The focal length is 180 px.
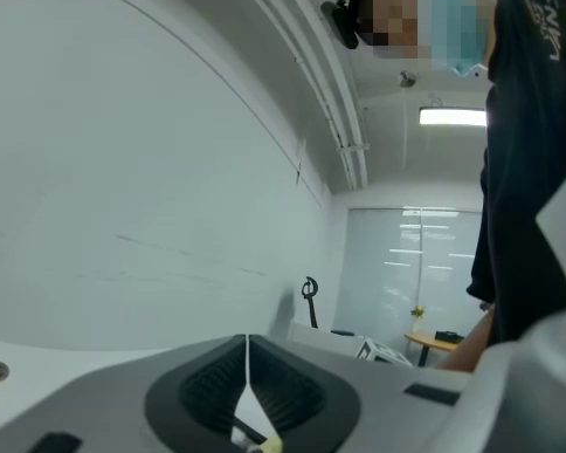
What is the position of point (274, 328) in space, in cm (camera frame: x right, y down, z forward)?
(-5.2, 87.0, 136.8)

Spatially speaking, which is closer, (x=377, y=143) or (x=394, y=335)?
(x=394, y=335)

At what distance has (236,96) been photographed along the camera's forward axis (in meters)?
1.031

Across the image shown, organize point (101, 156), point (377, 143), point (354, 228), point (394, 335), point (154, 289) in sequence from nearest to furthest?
point (101, 156) < point (154, 289) < point (394, 335) < point (354, 228) < point (377, 143)

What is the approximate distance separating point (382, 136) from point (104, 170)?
11.303 ft

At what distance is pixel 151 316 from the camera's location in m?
0.532

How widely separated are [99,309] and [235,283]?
2.328ft

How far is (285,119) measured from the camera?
1633mm

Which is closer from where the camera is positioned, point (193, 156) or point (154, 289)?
point (154, 289)

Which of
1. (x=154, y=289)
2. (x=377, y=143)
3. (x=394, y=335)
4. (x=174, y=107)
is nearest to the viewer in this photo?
(x=154, y=289)

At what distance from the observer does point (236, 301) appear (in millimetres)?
982

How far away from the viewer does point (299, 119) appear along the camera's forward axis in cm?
193.2

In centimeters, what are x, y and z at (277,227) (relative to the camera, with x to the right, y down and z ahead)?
(-4.0, 0.8, 140.6)

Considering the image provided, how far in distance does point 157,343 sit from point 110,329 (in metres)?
0.219

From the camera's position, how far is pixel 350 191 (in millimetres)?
2793

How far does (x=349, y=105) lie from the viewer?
5.068 ft

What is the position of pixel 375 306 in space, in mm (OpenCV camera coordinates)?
(1247, 993, 2099)

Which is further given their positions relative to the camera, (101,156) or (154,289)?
(154,289)

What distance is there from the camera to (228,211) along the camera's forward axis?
952mm

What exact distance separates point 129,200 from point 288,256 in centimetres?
128.3

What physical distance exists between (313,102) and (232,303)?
282.9cm

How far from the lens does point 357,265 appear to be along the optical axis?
7.835ft

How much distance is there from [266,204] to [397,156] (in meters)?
2.601
